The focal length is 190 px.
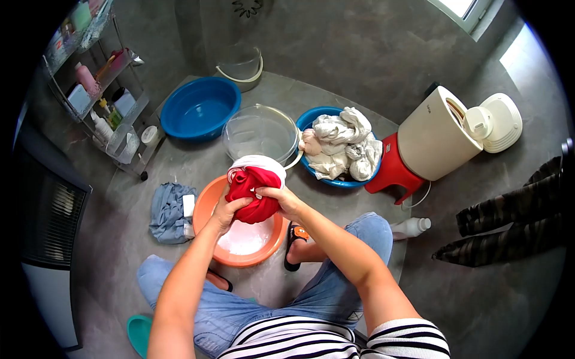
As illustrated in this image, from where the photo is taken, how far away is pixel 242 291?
696 millimetres

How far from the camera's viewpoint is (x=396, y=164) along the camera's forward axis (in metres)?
0.78

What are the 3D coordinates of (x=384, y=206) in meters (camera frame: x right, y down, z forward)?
(0.524, 0.117, 0.976)

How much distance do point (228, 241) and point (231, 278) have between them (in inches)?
6.65

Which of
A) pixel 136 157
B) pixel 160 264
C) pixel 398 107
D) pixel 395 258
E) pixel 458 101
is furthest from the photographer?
pixel 398 107

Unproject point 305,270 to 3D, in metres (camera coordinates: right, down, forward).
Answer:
(0.053, 0.389, 0.791)

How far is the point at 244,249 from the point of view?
0.74 meters

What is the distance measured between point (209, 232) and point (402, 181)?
847 mm

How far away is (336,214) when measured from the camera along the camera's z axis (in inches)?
34.20

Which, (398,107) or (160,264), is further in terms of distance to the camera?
(398,107)

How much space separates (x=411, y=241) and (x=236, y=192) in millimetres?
978

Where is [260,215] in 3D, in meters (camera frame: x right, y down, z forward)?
(-0.078, 0.067, 0.421)

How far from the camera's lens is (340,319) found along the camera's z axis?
36.1cm

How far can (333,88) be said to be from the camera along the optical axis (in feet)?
3.85

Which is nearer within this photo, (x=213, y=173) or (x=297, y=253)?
(x=297, y=253)

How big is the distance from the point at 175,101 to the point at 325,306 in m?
1.15

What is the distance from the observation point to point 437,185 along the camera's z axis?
797 mm

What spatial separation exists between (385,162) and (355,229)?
1.807 feet

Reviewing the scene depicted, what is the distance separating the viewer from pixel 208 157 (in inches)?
34.76

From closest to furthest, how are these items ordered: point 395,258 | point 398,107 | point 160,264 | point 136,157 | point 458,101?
point 160,264, point 458,101, point 136,157, point 395,258, point 398,107

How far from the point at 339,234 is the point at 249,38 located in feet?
4.09

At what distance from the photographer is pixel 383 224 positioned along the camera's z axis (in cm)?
40.3
